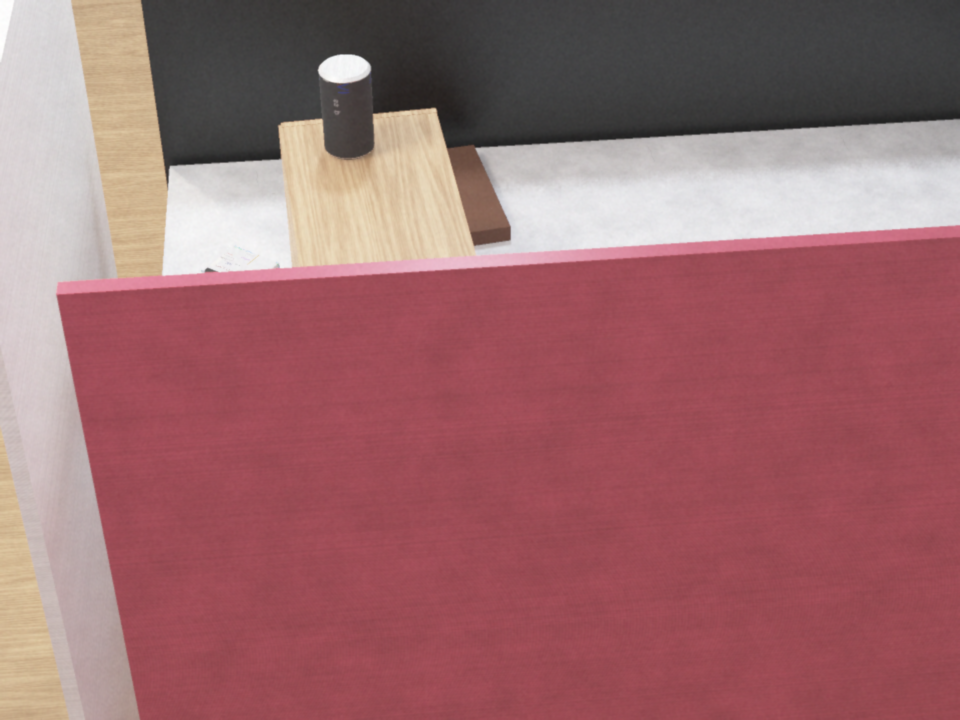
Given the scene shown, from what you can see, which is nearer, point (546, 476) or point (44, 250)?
point (546, 476)

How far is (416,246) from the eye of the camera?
86.82 inches

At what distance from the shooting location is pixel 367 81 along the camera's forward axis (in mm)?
2297

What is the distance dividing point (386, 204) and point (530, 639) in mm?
571

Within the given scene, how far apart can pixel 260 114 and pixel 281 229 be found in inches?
8.75

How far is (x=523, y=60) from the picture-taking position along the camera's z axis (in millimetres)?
2832

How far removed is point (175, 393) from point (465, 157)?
1.092 metres

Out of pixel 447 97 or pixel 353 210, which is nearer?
pixel 353 210

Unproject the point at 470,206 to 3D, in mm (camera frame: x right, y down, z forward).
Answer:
(-14, -231, 2735)

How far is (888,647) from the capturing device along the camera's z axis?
2.202 meters

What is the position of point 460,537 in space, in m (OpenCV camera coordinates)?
(-0.022, 0.197, 2.015)

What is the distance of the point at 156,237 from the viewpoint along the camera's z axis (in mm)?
4353

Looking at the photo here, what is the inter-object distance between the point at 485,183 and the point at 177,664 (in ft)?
3.250

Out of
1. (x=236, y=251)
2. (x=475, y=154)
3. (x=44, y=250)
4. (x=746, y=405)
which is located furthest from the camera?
(x=475, y=154)

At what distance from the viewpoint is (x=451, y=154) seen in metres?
2.847

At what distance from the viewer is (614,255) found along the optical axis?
1796 mm

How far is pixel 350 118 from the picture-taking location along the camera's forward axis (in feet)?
7.585

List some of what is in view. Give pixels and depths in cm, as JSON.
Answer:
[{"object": "can", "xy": [347, 107], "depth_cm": 230.1}]
